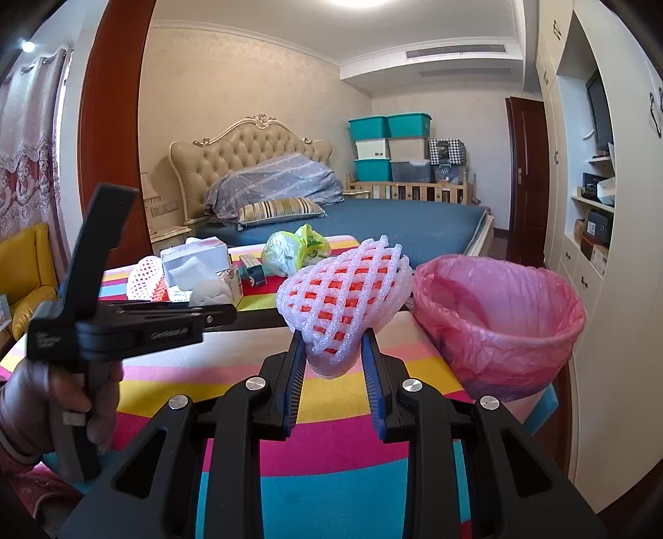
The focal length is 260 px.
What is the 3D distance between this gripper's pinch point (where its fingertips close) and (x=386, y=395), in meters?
0.060

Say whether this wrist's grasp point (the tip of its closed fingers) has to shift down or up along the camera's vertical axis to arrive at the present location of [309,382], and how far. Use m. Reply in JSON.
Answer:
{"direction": "down", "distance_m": 0.052}

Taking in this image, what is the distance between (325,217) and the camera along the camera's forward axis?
1.608 metres

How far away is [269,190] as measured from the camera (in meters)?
1.903

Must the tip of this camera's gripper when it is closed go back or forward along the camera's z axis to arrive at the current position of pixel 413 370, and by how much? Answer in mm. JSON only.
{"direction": "forward", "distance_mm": 71}

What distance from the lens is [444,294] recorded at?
0.350m

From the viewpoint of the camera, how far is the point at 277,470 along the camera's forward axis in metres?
0.122

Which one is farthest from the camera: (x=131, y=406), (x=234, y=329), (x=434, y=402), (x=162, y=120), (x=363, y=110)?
(x=363, y=110)

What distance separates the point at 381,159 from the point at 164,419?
3.648 m

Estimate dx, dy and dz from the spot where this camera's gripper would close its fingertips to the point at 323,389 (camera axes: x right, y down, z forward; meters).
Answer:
(-0.009, 0.055, 0.061)

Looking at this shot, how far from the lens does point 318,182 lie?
2.183 meters

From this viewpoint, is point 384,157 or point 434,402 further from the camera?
point 384,157

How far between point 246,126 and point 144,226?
1.857m

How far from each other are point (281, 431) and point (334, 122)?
3.773m

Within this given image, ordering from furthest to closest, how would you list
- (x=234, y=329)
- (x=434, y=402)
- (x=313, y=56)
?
1. (x=313, y=56)
2. (x=234, y=329)
3. (x=434, y=402)

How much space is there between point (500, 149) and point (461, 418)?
4.102 meters

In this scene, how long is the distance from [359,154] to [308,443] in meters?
3.803

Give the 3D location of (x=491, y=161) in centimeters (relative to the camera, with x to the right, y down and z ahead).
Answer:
(232.9, -166.6, 298.4)

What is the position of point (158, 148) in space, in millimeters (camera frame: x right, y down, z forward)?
(-1440, -1033, 1546)

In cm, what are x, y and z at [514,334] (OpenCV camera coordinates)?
(28.9, 9.6, 32.6)

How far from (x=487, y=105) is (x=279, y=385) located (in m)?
4.267

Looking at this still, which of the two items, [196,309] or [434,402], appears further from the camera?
[196,309]

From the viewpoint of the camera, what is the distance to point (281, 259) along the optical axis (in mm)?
401

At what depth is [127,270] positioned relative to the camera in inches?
20.89

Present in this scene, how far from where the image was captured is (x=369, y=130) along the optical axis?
10.409 ft

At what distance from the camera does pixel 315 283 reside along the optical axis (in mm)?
123

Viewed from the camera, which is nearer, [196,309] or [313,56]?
[196,309]
